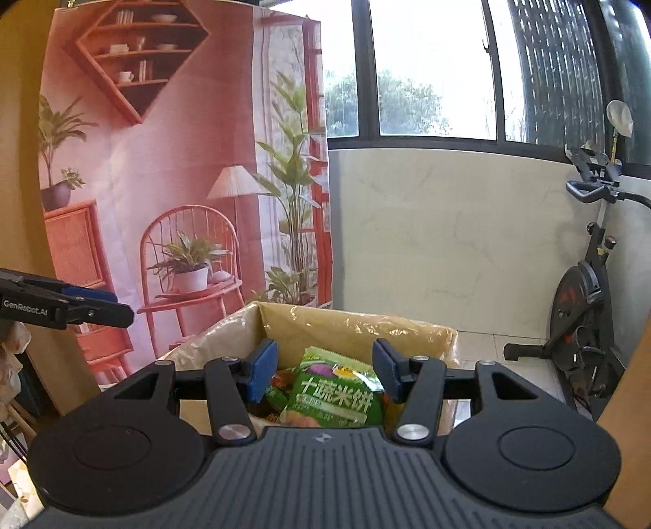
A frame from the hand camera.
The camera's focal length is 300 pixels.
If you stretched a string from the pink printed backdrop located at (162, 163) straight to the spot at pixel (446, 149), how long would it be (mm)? 1330 mm.
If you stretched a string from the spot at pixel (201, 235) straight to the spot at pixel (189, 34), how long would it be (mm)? 817 mm.
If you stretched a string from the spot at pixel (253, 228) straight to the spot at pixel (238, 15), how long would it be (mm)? 959 mm.
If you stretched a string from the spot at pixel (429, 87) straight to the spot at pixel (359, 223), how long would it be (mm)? 879 mm.
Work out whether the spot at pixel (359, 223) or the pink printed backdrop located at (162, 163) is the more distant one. The spot at pixel (359, 223).
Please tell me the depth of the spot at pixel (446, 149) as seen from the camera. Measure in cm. 141 cm.
